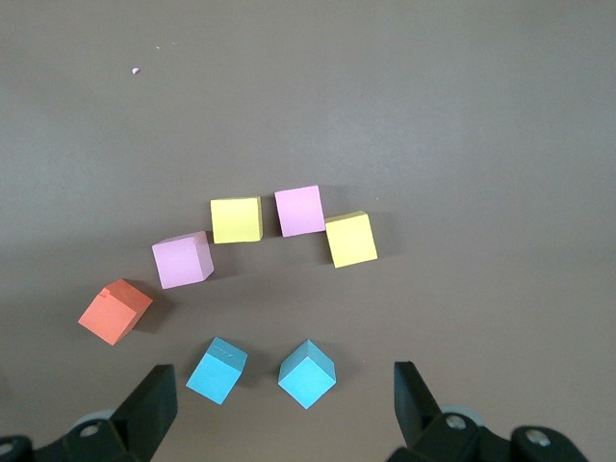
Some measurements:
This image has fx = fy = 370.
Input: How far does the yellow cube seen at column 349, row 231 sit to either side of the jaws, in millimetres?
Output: right by 68 millimetres
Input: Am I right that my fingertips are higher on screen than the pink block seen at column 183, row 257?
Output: no
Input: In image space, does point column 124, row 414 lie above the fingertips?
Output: no
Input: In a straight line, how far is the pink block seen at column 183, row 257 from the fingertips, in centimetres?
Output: 38.1 centimetres
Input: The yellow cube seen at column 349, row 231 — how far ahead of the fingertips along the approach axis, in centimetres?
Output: 34.4 centimetres
